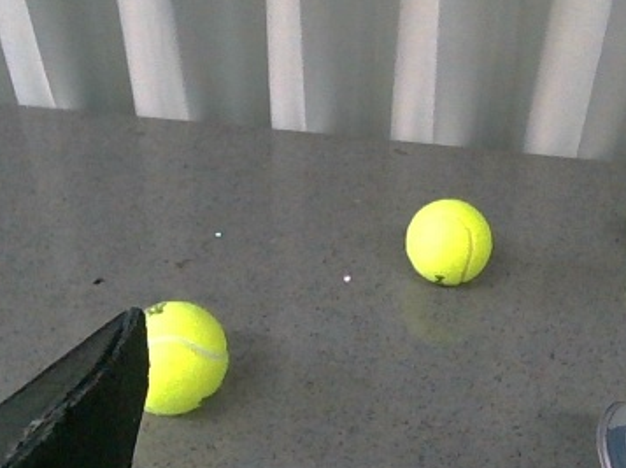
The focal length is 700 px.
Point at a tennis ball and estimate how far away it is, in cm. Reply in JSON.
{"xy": [448, 242], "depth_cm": 52.5}
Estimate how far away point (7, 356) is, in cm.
46.5
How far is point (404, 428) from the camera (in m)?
0.43
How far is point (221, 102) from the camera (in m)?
0.79
